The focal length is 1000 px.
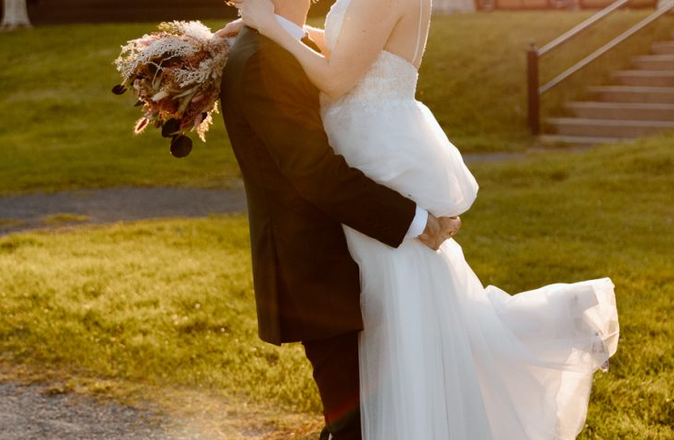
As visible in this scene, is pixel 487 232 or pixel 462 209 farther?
pixel 487 232

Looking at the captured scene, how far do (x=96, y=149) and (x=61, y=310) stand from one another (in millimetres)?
8830

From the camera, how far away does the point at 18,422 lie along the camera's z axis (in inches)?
207

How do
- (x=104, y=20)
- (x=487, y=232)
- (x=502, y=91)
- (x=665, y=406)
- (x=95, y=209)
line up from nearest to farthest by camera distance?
(x=665, y=406), (x=487, y=232), (x=95, y=209), (x=502, y=91), (x=104, y=20)

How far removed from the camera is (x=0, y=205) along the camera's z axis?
1178 centimetres

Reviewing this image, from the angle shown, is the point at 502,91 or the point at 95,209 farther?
the point at 502,91

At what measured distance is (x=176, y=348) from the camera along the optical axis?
6.23 metres

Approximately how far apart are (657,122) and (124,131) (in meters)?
8.68

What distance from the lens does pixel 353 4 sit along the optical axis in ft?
9.87

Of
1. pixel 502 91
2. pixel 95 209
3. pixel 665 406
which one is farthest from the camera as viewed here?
pixel 502 91

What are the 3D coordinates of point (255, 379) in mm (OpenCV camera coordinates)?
(-461, 901, 5677)

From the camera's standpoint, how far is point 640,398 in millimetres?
4967

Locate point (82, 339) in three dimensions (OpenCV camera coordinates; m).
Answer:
(-1.64, 0.77, 6.48)

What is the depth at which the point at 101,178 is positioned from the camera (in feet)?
43.9

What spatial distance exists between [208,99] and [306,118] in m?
0.37

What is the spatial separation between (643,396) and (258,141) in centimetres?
288

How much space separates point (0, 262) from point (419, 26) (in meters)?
6.28

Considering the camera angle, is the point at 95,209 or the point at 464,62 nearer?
the point at 95,209

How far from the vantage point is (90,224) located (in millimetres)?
10395

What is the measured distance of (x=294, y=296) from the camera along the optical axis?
122 inches

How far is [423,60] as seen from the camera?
18.5 metres

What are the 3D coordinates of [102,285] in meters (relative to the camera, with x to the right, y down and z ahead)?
(-1.79, 0.50, 7.66)

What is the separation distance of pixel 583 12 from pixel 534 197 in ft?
38.5
